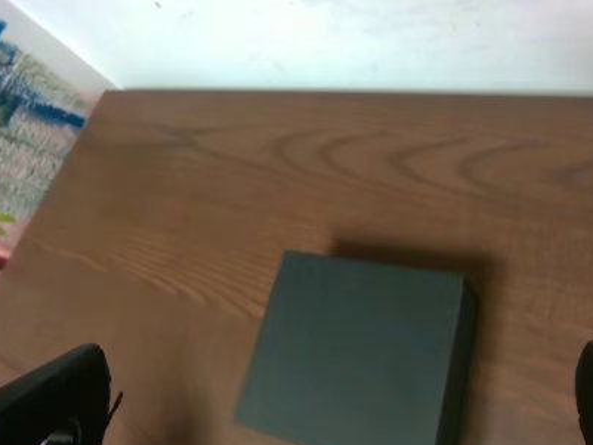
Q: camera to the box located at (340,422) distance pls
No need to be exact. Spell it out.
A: Four hundred thirty-three millimetres
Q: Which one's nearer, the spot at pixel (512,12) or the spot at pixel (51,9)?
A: The spot at pixel (512,12)
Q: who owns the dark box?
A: Can't tell from the photo, nothing in view shows who owns it.
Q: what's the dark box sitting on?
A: A brown wooden surface
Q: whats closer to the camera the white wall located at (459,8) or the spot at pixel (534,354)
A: The spot at pixel (534,354)
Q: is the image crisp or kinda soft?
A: It's soft, with fine detail looking blurry.
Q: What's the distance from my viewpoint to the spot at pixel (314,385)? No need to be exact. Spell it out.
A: Four hundred fifty-nine millimetres
